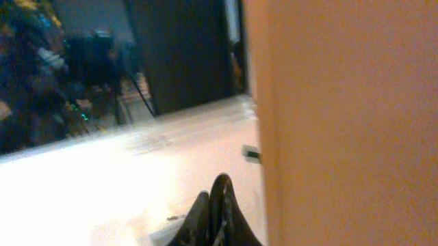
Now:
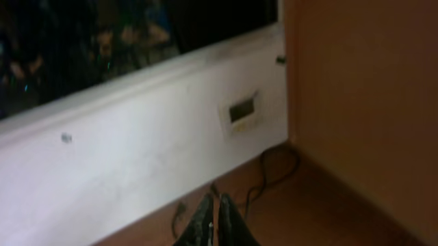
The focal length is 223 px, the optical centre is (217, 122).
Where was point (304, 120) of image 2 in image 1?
out of view
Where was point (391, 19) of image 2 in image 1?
out of view
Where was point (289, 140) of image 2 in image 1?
out of view
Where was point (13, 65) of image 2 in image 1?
out of view
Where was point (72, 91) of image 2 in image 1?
out of view
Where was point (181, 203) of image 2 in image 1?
out of view
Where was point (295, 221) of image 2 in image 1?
out of view
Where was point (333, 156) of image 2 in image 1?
out of view
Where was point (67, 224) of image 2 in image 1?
out of view
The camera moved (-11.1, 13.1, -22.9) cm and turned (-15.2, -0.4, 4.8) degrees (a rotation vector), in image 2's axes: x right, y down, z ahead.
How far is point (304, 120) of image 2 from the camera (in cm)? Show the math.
Match in image 1: out of view, so can't triangulate
Depth by eye: about 68.5 cm
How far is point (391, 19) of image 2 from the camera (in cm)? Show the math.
Match in image 1: out of view, so can't triangulate
Depth by eye: about 36.1 cm
